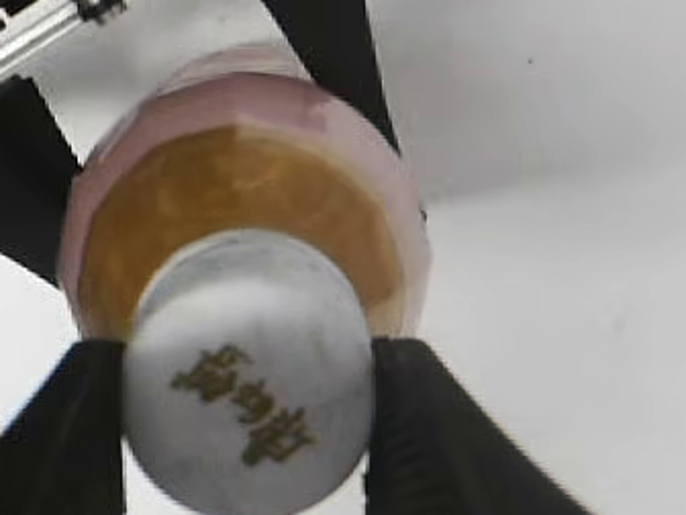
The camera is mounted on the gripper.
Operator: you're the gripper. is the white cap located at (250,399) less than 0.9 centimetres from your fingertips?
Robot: no
